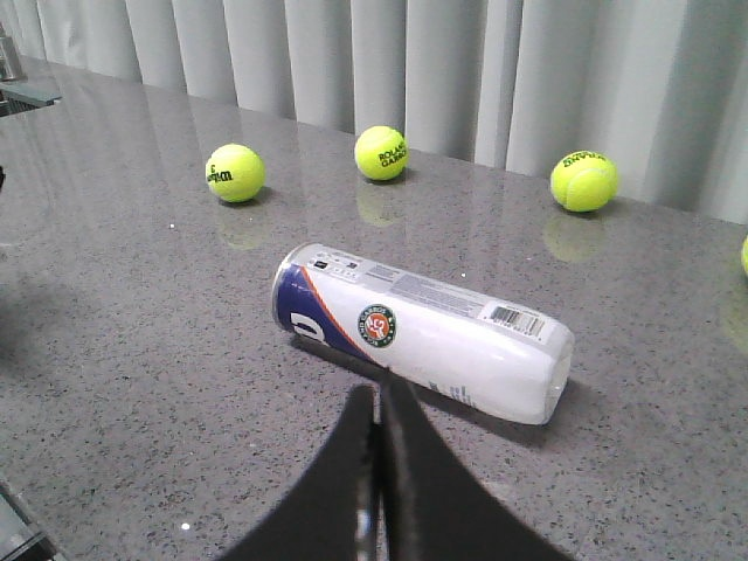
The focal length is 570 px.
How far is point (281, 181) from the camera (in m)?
0.746
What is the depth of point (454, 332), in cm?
36.6
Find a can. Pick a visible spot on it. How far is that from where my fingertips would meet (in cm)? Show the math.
Where the fingertips would meet: at (385, 425), depth ≈ 11.7 cm
Can: at (486, 351), depth ≈ 35.5 cm
Forward = object depth - fingertip depth = 35.5 - 11.7 = 23.8 cm
Right of the fingertips ≈ 6.9 cm
Down from the fingertips ≈ 2.0 cm
Straight-line distance = √(forward² + right² + down²) = √(23.8² + 6.9² + 2.0²) = 24.9 cm
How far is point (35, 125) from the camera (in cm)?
98.4
